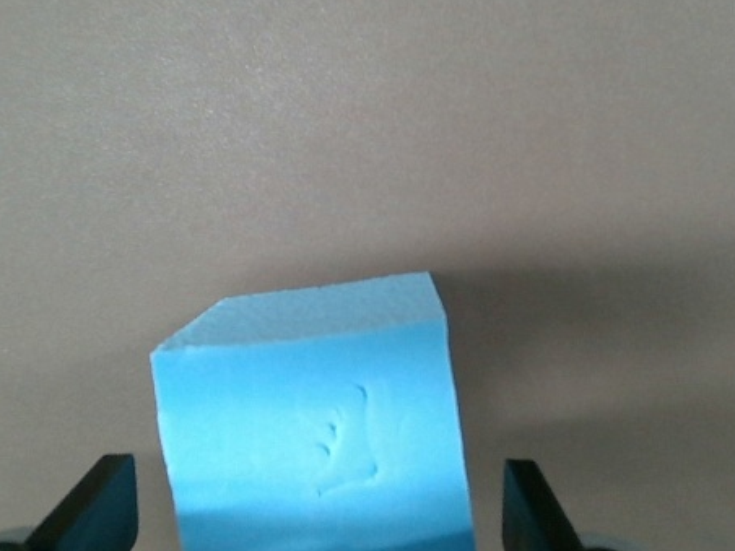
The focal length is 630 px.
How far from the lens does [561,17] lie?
0.168m

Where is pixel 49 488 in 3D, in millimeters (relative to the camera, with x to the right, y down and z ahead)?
(-96, 64, 192)

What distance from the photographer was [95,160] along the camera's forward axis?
0.178 meters

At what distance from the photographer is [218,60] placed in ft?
0.569

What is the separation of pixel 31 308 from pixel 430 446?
0.132m

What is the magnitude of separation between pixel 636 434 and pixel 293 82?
0.140 m

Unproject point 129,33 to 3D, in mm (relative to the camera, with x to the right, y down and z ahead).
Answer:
(-67, -69, 173)

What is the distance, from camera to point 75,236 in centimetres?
18.1

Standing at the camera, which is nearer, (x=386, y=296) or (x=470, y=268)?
(x=386, y=296)

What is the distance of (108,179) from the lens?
0.587 ft

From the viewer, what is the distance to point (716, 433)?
0.595 feet

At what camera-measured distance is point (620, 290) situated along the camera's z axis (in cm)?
17.7

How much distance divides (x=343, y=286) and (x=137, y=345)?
2.56 inches

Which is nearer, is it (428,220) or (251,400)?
(251,400)

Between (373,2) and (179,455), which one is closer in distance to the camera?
(179,455)

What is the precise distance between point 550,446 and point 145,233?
0.132 meters

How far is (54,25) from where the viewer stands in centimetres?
17.3

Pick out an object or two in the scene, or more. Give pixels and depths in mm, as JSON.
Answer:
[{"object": "light blue block", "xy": [316, 477], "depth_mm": 117}]
